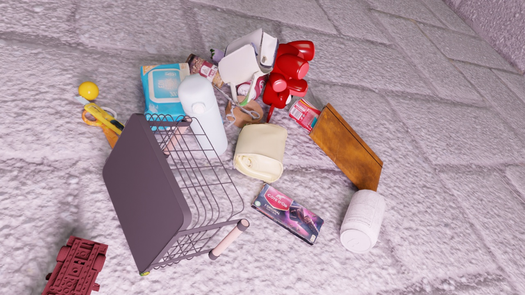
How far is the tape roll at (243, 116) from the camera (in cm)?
95.9
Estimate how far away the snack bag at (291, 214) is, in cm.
79.9
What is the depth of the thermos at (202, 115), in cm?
75.2
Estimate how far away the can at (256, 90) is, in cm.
103.0
